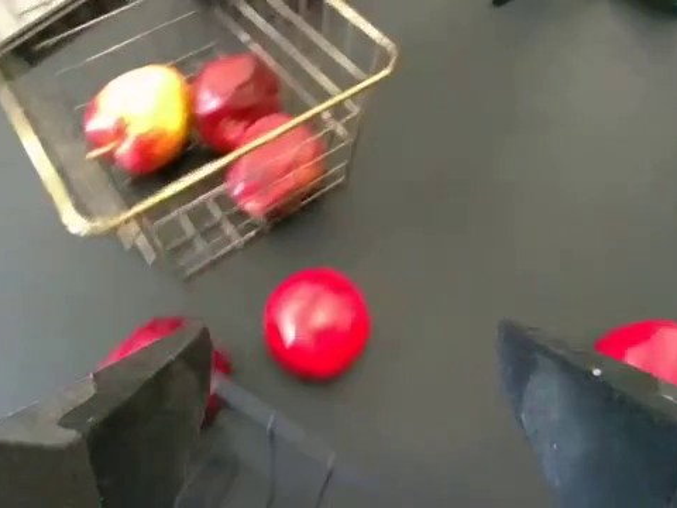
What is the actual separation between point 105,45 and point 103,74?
45 mm

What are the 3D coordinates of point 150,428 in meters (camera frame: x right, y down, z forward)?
(-0.030, 0.028, 0.071)

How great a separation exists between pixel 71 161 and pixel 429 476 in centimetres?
39.7

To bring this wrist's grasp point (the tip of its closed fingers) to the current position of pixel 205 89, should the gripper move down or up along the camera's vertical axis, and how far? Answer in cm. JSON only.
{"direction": "up", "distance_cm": 14.9}

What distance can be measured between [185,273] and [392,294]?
161mm

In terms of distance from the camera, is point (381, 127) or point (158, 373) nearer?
point (158, 373)

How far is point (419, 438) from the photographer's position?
0.293 m

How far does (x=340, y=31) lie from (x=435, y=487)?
1.441 ft

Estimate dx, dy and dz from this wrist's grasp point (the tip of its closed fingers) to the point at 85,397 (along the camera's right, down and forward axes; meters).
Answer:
(-0.042, 0.001, -0.045)

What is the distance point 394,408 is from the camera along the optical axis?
30.2 centimetres

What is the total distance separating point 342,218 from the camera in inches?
14.77

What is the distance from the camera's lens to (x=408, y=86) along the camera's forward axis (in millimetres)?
449

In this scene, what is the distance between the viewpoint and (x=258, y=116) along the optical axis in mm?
365

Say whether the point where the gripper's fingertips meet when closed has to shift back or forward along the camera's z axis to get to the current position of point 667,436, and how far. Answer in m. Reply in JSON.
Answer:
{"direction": "back", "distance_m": 0.047}

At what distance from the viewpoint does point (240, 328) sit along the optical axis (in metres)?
0.329

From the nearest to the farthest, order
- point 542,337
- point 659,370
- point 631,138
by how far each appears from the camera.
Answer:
point 542,337, point 659,370, point 631,138

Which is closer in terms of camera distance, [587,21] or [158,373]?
[158,373]

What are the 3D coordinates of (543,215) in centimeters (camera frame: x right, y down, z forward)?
(16.6, -3.1, 37.8)

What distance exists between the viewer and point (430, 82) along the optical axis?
1.481 ft

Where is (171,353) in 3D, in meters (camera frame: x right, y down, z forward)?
(-0.031, 0.018, 0.082)

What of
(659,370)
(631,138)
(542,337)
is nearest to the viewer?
(542,337)

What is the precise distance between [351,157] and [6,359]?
0.988ft

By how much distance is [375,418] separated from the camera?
0.299 metres

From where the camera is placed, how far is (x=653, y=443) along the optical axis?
0.065 metres

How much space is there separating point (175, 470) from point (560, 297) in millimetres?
323

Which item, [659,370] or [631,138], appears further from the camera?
[631,138]

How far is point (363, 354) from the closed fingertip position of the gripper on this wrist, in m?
0.216
